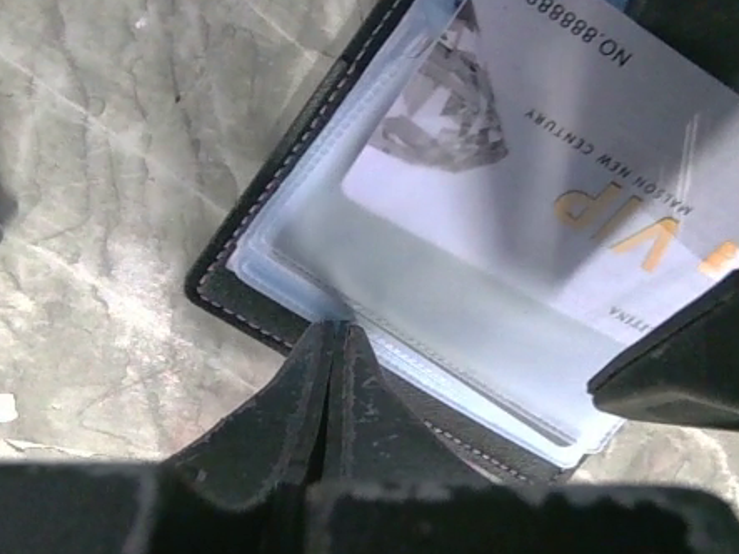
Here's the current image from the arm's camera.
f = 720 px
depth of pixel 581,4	115 millimetres
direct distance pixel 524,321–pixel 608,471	64 millimetres
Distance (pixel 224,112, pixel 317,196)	24 millimetres
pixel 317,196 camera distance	137 millimetres
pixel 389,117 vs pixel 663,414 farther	pixel 389,117
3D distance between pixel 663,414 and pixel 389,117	66 millimetres
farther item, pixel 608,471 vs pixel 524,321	pixel 608,471
